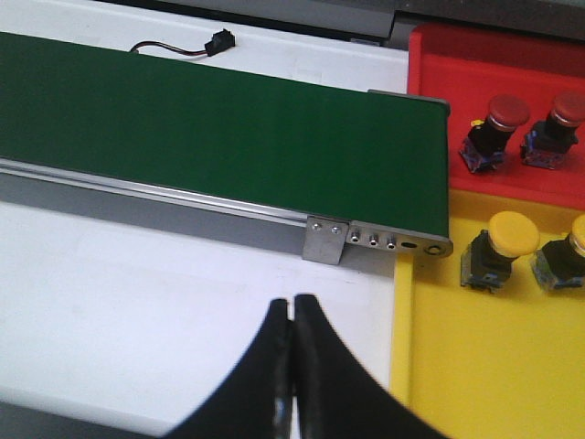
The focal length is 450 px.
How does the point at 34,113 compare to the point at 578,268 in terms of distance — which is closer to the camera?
the point at 578,268

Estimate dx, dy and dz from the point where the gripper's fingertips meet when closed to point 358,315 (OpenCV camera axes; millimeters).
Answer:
(55, 57, 263)

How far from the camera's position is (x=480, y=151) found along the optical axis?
44.7cm

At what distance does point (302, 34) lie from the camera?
601 millimetres

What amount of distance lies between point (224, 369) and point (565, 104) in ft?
1.251

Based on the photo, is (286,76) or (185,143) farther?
(286,76)

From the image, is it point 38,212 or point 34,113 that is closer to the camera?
point 34,113

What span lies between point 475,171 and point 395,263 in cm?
15.8

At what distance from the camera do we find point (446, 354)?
14.17 inches

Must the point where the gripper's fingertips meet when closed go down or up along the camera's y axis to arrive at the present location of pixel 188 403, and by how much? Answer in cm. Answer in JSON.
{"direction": "down", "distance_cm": 11.2}

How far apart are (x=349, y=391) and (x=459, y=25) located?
572 mm

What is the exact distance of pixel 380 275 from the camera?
40.1 cm

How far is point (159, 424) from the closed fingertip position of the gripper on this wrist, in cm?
26.2

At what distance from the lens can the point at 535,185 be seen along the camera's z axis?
0.461 meters

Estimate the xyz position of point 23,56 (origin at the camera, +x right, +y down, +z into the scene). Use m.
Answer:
(-0.256, -0.147, 0.437)

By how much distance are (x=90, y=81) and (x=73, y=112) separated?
41mm

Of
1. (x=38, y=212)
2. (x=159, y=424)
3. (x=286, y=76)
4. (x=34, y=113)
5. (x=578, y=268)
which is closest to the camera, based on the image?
(x=159, y=424)

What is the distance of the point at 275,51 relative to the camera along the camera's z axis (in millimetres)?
573

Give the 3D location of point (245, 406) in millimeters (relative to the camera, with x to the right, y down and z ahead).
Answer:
(-7, 30, 69)

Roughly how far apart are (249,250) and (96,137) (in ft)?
0.533

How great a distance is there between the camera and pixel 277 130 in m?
0.398

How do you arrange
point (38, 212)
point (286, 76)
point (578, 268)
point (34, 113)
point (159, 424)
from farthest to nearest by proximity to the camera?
point (286, 76), point (38, 212), point (34, 113), point (578, 268), point (159, 424)

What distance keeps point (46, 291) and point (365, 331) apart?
0.268m

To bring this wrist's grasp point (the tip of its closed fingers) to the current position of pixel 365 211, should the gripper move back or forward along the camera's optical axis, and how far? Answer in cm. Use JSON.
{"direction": "forward", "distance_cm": 23.7}

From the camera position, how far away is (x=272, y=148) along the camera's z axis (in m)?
0.385

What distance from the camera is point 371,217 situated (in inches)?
13.81

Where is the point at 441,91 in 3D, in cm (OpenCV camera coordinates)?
(18.0, -13.9, 53.8)
